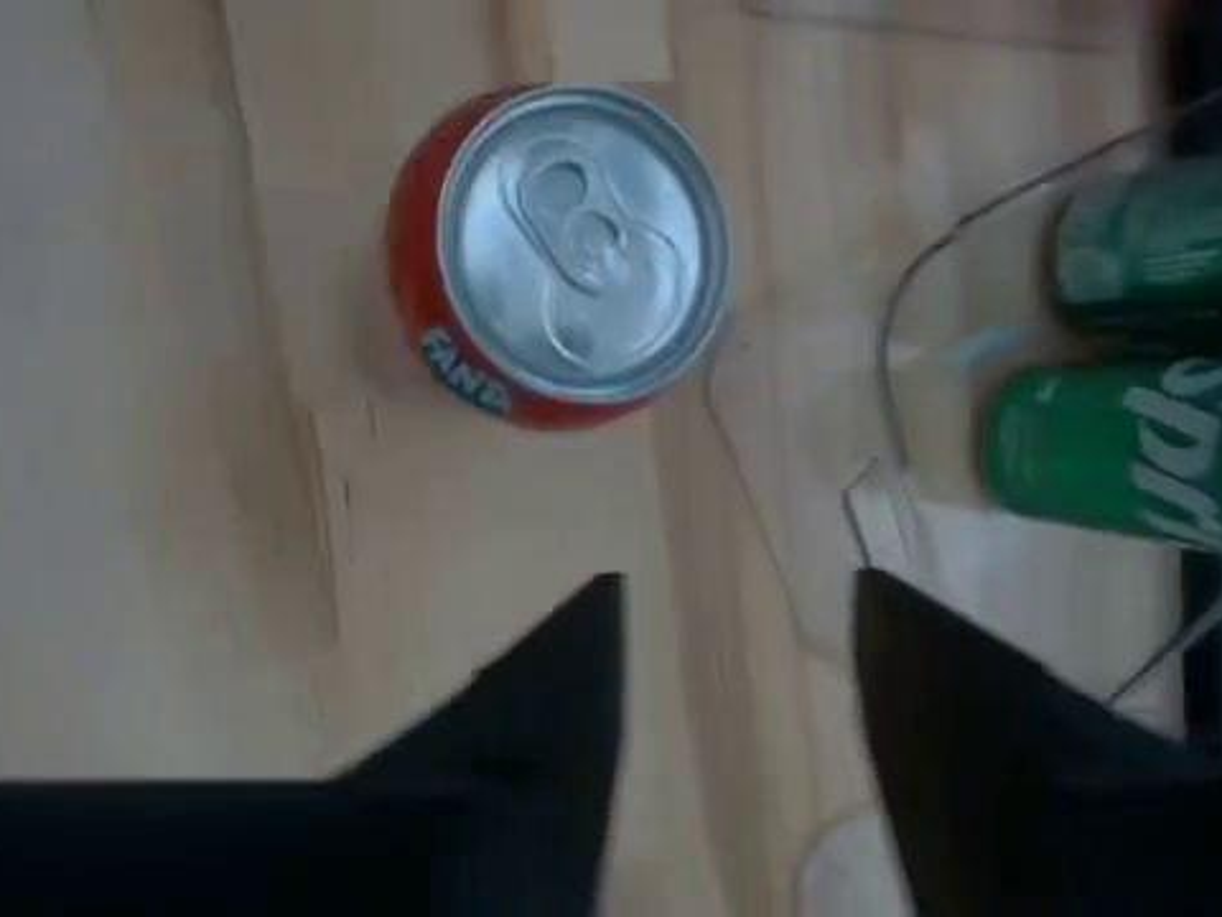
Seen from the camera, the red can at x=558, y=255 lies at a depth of 0.140m.
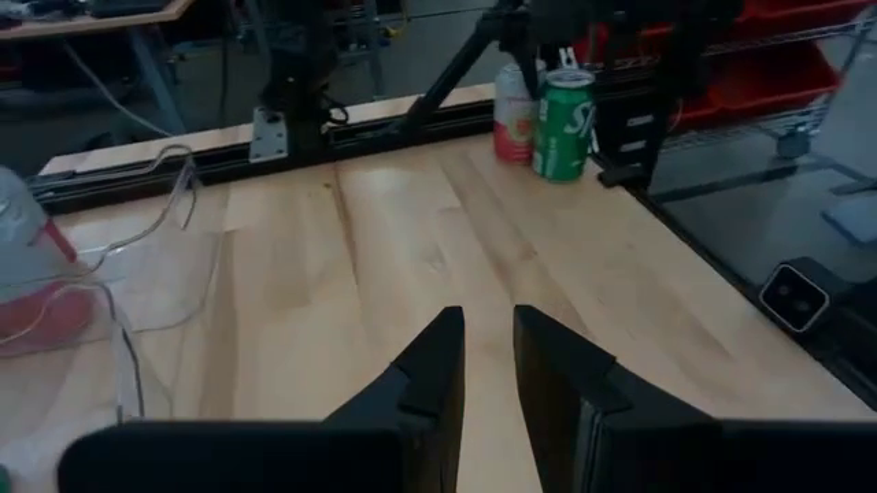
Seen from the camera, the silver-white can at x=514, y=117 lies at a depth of 0.537m.
